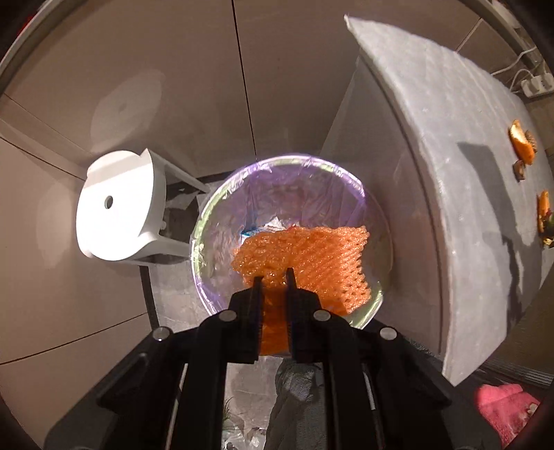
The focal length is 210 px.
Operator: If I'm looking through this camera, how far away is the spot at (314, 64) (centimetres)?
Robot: 31.1 centimetres
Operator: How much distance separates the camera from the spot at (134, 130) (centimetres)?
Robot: 39.1 centimetres
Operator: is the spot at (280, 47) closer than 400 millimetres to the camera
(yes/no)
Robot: yes
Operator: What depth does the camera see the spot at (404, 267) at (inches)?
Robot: 8.7 inches
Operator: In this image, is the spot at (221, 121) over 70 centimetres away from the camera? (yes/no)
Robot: no
